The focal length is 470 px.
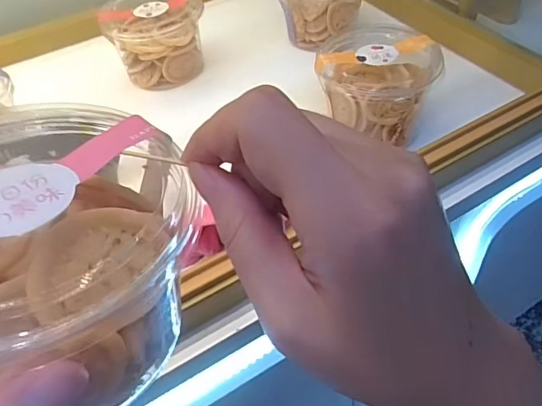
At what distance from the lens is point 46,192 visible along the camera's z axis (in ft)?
0.546

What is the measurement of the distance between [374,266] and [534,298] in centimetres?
98.4

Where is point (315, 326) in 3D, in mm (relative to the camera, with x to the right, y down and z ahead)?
(13, 37, 145)

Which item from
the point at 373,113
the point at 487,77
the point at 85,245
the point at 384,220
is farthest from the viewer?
the point at 487,77

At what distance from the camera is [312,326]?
0.145 meters

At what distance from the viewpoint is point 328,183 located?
122 mm

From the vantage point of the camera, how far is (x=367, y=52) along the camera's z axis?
435 millimetres

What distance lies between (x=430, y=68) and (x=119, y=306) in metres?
0.367

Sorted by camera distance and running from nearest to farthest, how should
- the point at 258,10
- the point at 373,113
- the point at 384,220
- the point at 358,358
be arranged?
the point at 384,220, the point at 358,358, the point at 373,113, the point at 258,10

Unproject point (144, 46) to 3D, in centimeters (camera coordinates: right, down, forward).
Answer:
(-14.3, -17.7, 52.7)

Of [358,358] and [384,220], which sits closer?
[384,220]

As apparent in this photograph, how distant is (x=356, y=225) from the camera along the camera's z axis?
0.398 ft

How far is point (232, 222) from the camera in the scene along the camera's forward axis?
0.511 feet

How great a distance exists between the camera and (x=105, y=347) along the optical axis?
0.164m

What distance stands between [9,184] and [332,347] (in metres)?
0.123

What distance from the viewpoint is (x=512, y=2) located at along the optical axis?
1.962 ft

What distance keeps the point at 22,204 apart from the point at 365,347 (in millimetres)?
120

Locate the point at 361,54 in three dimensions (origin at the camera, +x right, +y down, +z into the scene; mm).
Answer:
(85, -139, 433)

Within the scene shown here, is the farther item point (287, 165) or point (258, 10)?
point (258, 10)

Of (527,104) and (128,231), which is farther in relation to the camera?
(527,104)

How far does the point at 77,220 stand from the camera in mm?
170

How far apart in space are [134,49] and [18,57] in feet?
0.689

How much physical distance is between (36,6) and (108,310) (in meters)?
0.832
